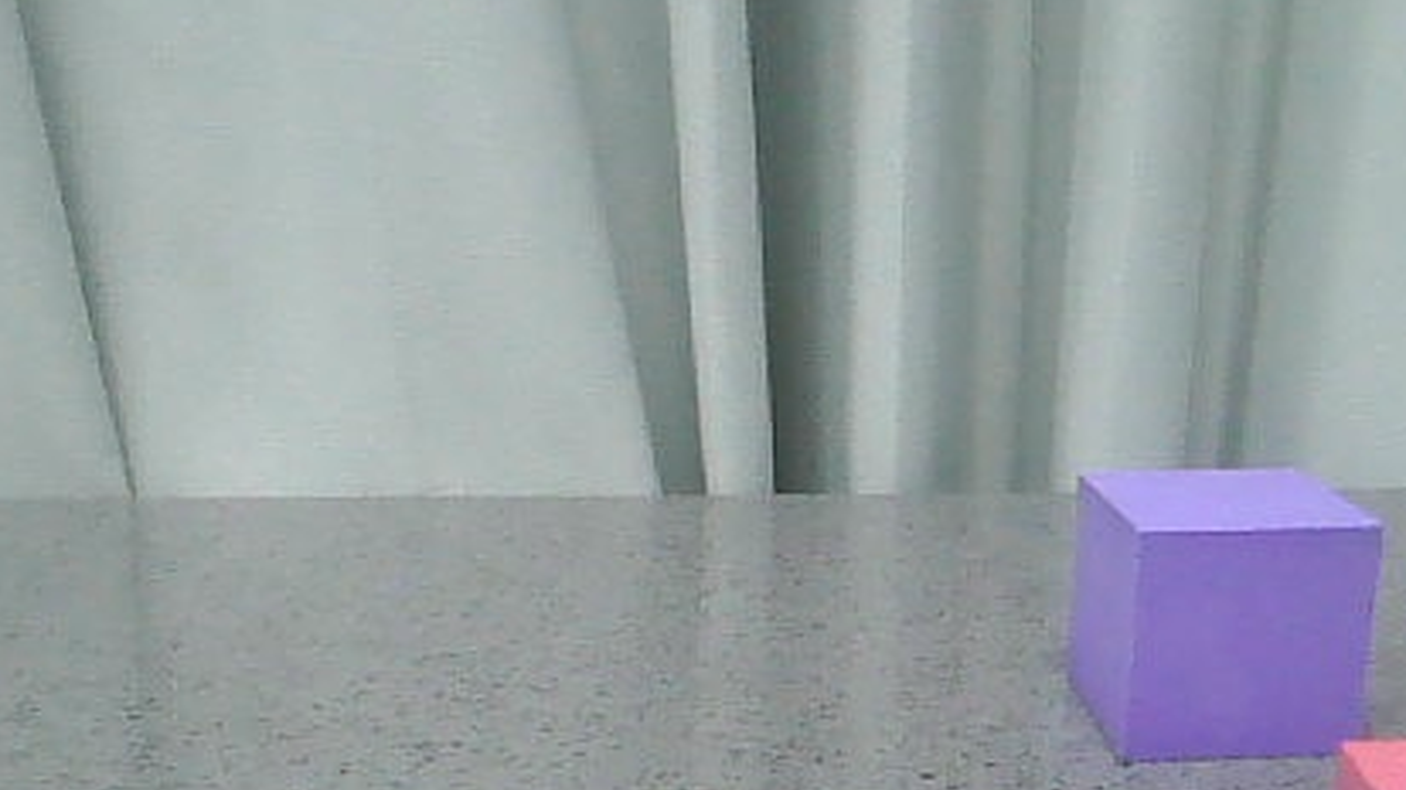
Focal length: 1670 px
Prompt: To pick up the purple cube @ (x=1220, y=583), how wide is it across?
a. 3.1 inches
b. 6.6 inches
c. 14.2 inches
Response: a

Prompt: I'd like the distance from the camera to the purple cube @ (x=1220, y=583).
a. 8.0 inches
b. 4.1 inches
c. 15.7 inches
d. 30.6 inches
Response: c

